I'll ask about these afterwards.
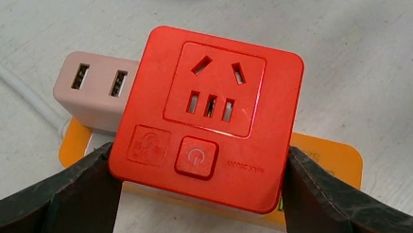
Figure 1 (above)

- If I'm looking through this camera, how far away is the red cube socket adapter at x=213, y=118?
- 12.8 cm
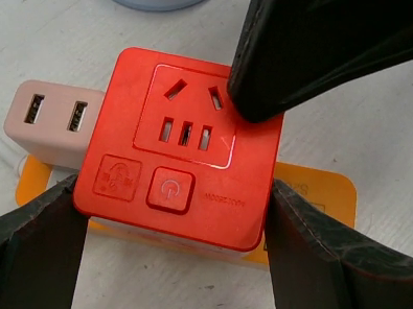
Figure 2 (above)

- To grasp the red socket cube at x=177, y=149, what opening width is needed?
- 5.8 cm
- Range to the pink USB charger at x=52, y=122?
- 15.6 cm
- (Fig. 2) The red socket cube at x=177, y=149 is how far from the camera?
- 12.8 cm
